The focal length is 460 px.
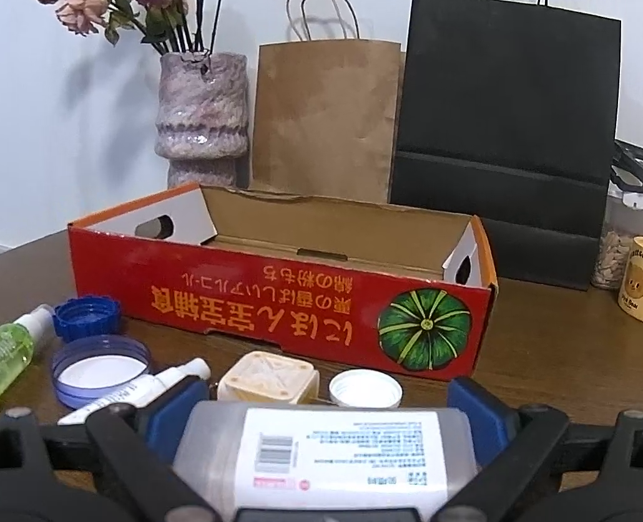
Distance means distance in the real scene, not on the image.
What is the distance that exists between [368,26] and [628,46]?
37.4cm

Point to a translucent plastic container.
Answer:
[327, 453]

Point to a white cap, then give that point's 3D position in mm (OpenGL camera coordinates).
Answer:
(364,388), at (25, -72, -256)

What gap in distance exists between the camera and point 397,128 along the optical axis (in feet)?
1.870

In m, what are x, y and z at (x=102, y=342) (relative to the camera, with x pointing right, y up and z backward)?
(-0.150, -0.055, -0.288)

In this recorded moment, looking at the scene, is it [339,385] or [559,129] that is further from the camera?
[559,129]

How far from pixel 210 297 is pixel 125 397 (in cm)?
12.2

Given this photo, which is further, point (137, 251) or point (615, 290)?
point (615, 290)

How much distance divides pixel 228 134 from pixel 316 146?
0.396ft

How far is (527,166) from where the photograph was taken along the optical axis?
18.86 inches

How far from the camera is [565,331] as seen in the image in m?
0.378

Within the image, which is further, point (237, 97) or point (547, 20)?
point (237, 97)

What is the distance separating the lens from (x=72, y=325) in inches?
11.44

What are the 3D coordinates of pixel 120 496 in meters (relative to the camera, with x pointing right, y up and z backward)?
(-0.034, -0.039, -0.065)

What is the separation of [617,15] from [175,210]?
634 millimetres

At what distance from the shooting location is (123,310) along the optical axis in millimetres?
349

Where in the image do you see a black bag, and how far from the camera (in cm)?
(505,135), 47.9 cm

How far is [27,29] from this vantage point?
77.1 cm

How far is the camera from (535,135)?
0.468 meters

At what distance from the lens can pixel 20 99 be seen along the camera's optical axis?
2.702ft

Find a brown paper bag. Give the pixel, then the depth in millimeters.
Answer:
[327, 116], 580 millimeters
